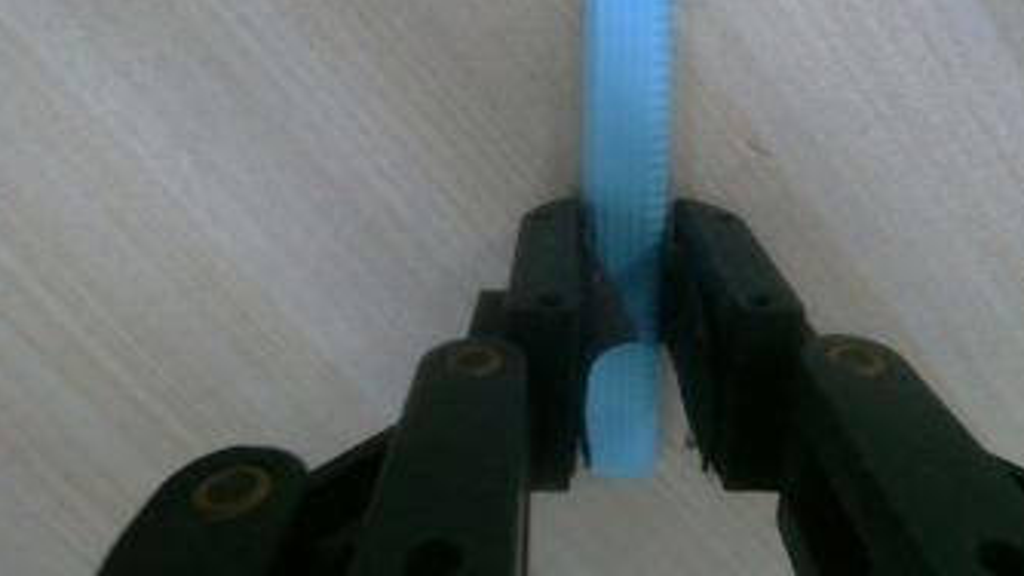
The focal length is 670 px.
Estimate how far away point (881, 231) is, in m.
0.107
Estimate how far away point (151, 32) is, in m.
0.109
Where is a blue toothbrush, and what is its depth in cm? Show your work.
Pixel: (623, 72)
Edges: (584, 159), (669, 159)
Apparent size = 669 - 584 = 85 px
Physical size ≈ 1.1 cm
Distance = focal length · physical size / apparent size = 670 · 1.1 / 85 = 8.7 cm
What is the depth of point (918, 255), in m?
0.107
